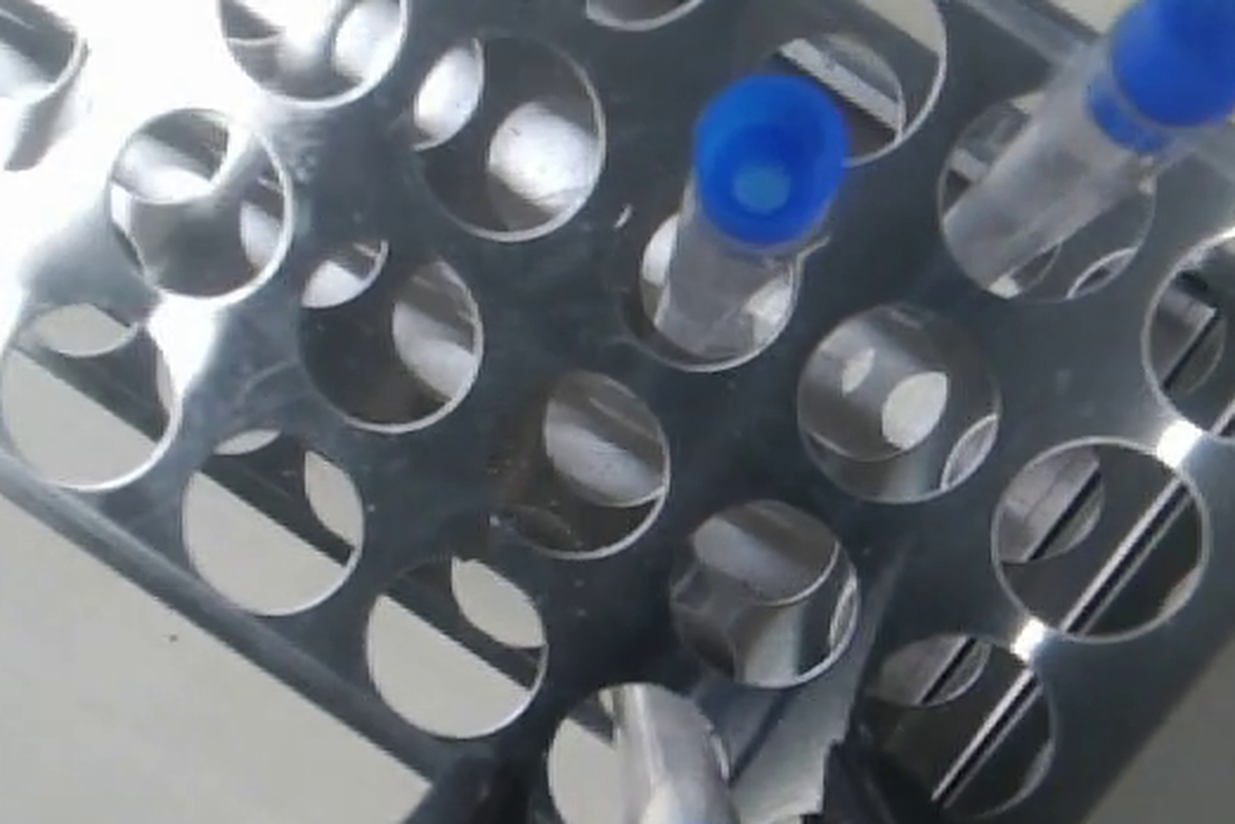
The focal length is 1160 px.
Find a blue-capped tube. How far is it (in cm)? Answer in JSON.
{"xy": [1174, 69], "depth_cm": 8.9}
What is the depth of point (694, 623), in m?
0.135
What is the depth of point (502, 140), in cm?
13.2
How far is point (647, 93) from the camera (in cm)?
12.5
